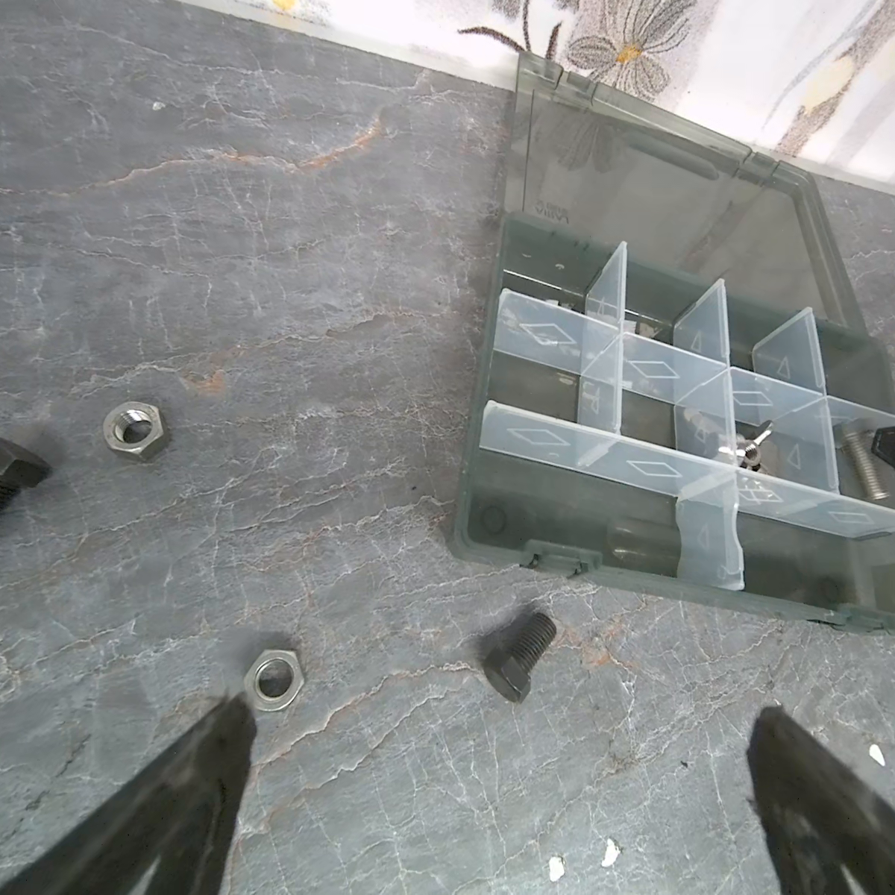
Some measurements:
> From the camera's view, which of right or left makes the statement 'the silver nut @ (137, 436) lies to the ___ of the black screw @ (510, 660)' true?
left
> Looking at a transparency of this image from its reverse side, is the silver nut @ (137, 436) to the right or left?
right
